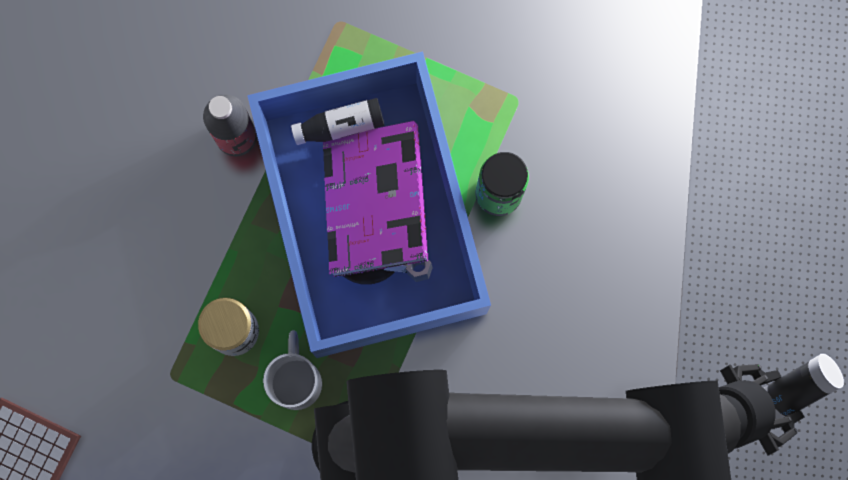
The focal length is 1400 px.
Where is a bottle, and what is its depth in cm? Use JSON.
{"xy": [805, 385], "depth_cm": 167.1}
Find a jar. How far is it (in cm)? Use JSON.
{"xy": [501, 183], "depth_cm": 196.6}
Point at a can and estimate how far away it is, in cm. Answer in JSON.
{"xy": [228, 327], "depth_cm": 196.7}
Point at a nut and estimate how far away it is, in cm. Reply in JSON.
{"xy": [419, 275], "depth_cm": 198.7}
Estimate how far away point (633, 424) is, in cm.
144.2
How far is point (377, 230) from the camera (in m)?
1.988
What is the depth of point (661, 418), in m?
1.459
